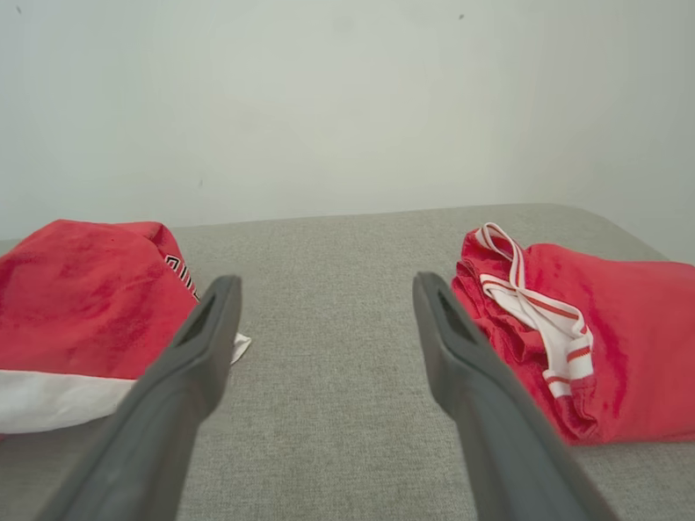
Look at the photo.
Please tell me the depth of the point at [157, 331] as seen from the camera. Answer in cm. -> Estimated at 22.6 centimetres.
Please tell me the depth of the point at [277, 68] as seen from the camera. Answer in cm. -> Estimated at 58.3 centimetres.
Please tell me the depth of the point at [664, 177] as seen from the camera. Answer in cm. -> Estimated at 68.3 centimetres.
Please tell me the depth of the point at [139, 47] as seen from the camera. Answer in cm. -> Estimated at 56.1 centimetres.
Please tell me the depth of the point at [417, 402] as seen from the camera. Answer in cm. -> Estimated at 24.2 centimetres.
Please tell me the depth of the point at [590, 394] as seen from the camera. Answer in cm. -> Estimated at 20.5 centimetres.
